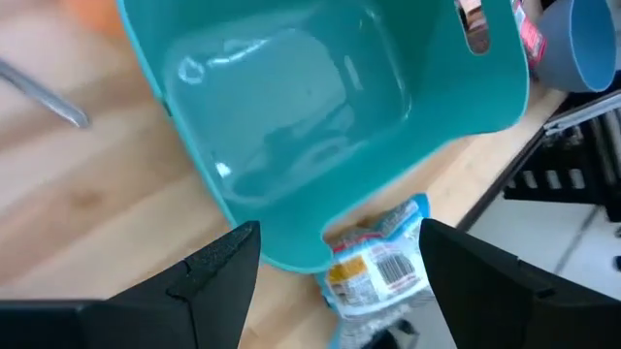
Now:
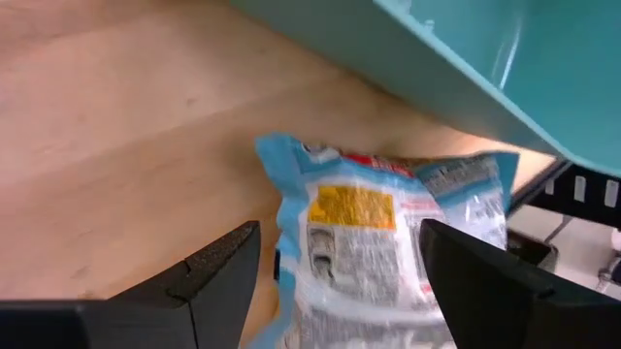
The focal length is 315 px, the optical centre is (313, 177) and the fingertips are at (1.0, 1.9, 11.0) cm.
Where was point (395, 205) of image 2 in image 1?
[364, 257]
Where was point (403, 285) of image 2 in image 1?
[378, 292]
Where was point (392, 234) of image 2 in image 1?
[366, 272]
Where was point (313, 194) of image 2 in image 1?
[327, 272]
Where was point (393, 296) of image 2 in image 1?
[376, 298]
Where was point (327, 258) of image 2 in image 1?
[343, 294]
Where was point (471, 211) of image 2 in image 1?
[403, 241]
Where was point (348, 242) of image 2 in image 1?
[347, 285]
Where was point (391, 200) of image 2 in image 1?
[361, 257]
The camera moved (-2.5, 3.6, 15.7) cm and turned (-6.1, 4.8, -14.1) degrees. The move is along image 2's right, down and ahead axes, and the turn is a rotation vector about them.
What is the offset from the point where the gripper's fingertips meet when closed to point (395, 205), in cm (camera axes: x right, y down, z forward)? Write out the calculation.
Same point in image 1: (364, 257)
Lens distortion: small
With the camera's turn undone = (364, 257) rotated by (6.1, -4.8, 14.1) degrees = (320, 228)
Disparity in x = 320 - 395 = -75 px
Pixels from centre = 320 - 313 = 7 px
Depth = (focal length × move right - pixels from centre × move ahead) / disparity = (315 × (-2.5) - 7 × 15.7) / (-75) = (-787.5 - 109.9) / (-75) = -897.4 / (-75) = 12.0 cm
Right of the camera = (x - centre x) × depth / focal length = (395 - 313) × 12.0 / 315 = 3.1 cm
Down from the camera = (y - centre y) × depth / focal length = (205 - 177) × 12.0 / 315 = 1.1 cm
From the fingertips = (right, down, depth) - fingertips = (3.1, 1.1, 12.0) - (1.0, 1.9, 11.0) = (2.1, -0.8, 1.0) cm
Would closing now pinch that exact spot? maybe
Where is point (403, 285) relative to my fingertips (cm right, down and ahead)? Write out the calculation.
Same point in image 1: (378, 292)
Lens distortion: small
With the camera's turn undone = (378, 292) rotated by (6.1, -4.8, 14.1) degrees = (325, 263)
Disparity in x = 325 - 403 = -78 px
Pixels from centre = 325 - 313 = 12 px
Depth = (focal length × move right - pixels from centre × move ahead) / disparity = (315 × (-2.5) - 12 × 15.7) / (-78) = (-787.5 - 188.4) / (-78) = -975.9 / (-78) = 12.5 cm
Right of the camera = (x - centre x) × depth / focal length = (403 - 313) × 12.5 / 315 = 3.6 cm
Down from the camera = (y - centre y) × depth / focal length = (285 - 177) × 12.5 / 315 = 4.3 cm
From the fingertips = (right, down, depth) - fingertips = (3.6, 4.3, 12.5) - (1.0, 1.9, 11.0) = (2.6, 2.4, 1.5) cm
Would closing now pinch that exact spot? no
